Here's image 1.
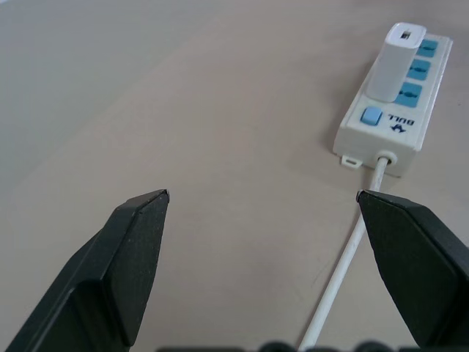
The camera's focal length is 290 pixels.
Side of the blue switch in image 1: right.
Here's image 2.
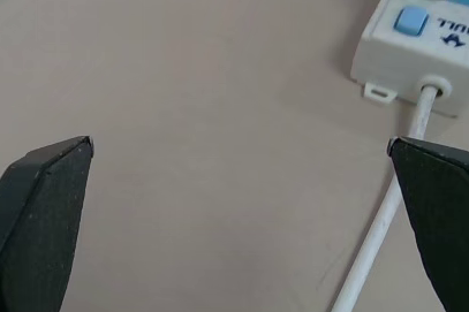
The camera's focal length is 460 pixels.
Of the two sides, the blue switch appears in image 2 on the right.
